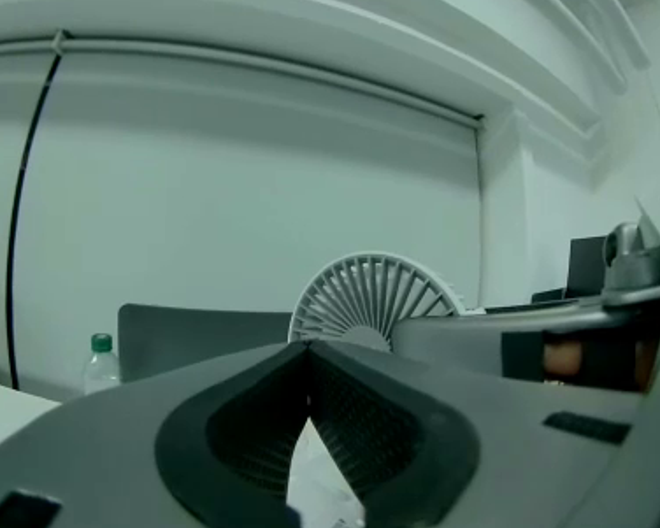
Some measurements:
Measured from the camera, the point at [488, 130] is 104 cm away.
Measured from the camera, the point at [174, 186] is 67 cm away.
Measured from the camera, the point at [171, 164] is 66 cm away.
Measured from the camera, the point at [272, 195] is 78 cm away.
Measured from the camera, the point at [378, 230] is 92 cm away.
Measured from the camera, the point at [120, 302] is 64 cm away.
